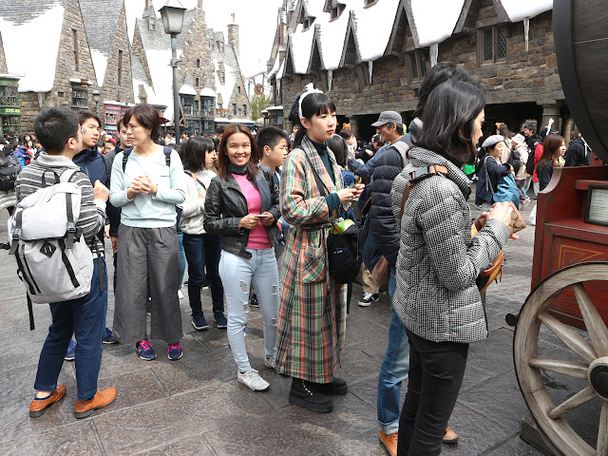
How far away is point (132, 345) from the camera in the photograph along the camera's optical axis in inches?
161

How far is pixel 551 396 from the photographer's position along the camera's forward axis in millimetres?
3123

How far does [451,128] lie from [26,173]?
237cm

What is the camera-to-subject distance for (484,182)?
21.5 ft

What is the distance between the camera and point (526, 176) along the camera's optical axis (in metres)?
12.1

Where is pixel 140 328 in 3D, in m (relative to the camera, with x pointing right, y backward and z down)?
(-1.26, -3.64, 0.77)

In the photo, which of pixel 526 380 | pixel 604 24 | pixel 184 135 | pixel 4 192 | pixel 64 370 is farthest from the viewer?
pixel 184 135

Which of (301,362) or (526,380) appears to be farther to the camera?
(301,362)

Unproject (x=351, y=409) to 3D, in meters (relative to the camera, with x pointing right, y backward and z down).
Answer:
(0.30, -3.01, 1.16)

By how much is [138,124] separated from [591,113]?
2805 mm

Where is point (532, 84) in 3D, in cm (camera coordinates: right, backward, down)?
(646, -1339, -407)

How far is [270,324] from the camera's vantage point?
341 centimetres

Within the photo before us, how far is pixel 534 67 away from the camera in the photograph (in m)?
13.3

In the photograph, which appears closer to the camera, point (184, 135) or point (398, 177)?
point (398, 177)

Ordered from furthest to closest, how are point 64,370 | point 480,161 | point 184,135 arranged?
1. point 184,135
2. point 480,161
3. point 64,370

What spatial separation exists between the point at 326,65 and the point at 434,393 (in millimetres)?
22529

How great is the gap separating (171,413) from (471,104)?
249 centimetres

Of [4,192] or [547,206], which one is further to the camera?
[4,192]

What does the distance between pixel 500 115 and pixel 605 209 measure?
18094mm

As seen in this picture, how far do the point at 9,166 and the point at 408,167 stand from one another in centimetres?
489

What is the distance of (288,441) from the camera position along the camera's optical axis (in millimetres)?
2676

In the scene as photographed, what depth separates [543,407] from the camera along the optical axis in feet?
7.48

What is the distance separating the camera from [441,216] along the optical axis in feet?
5.46
